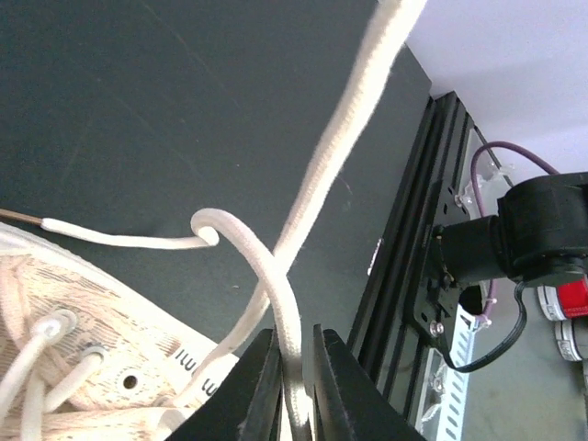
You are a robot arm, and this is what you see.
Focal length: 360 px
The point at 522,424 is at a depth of 423 millimetres.
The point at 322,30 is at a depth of 361 millimetres.
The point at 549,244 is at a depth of 271 millimetres.
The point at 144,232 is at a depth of 195 millimetres.
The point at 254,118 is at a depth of 269 millimetres.
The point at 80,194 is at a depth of 178 millimetres.
